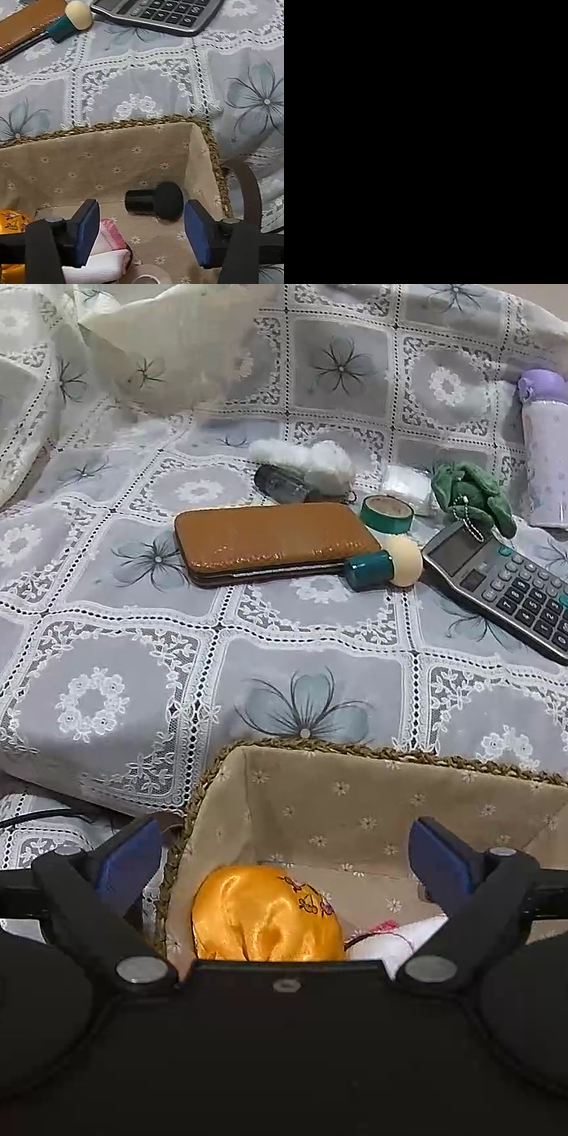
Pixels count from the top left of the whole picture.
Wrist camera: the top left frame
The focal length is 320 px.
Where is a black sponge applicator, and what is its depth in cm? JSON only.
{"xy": [157, 200], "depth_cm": 30.0}
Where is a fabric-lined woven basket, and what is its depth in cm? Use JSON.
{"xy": [93, 159], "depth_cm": 29.1}
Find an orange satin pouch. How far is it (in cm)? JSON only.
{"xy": [5, 219], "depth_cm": 24.7}
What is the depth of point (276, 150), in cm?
26.6
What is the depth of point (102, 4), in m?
0.36
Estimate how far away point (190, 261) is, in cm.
26.4
